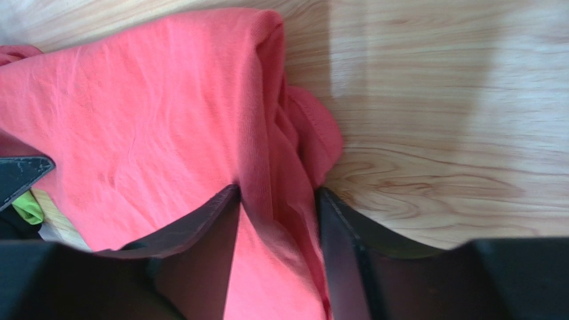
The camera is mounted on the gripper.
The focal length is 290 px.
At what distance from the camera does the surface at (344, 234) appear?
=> Approximately 9.0 cm.
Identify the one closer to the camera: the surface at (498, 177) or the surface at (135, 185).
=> The surface at (498, 177).
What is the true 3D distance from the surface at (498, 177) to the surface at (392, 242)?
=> Approximately 6.5 cm.
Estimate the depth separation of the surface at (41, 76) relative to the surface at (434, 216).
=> Approximately 8.3 cm.
